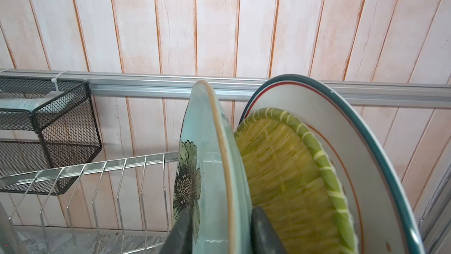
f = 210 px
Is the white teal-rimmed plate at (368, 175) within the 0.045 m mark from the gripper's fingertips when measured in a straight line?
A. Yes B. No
B
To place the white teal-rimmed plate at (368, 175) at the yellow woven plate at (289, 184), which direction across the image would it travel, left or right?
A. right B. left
B
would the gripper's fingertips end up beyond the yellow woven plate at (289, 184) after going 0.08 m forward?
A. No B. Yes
B
